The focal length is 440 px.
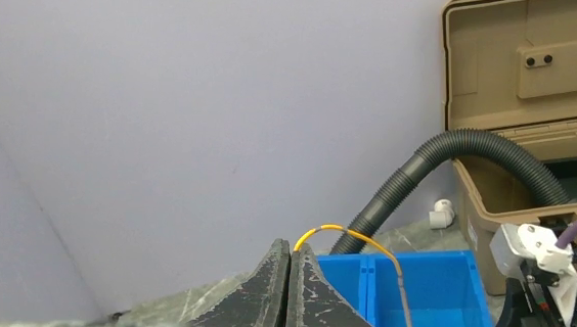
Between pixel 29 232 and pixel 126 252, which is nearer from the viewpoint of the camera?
pixel 29 232

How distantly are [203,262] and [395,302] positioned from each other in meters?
0.369

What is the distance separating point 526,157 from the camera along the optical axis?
0.674 m

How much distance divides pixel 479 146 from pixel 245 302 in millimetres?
686

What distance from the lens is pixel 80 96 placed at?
678 mm

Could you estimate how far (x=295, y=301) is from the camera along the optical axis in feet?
0.297

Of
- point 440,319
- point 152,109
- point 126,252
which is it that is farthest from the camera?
point 126,252

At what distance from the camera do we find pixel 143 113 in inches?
27.75

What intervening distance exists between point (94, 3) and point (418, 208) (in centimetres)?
65.0

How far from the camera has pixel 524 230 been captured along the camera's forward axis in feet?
1.073

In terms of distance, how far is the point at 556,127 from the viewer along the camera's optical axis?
749 millimetres

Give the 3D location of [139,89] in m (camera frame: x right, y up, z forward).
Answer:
(-0.223, 0.111, 0.689)

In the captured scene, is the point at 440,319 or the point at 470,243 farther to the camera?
the point at 470,243

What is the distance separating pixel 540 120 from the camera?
769 millimetres

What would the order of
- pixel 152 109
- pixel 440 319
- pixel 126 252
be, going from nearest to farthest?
pixel 440 319
pixel 152 109
pixel 126 252

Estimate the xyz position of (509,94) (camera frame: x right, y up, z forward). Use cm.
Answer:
(39.3, 12.2, 77.2)

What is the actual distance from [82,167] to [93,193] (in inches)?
1.94

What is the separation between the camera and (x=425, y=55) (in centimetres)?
74.4

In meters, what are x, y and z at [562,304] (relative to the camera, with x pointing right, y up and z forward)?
(0.207, -0.106, 0.313)

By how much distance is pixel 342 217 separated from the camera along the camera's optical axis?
0.848 meters

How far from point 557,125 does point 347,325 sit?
82.2cm

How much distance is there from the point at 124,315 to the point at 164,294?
8.0 centimetres
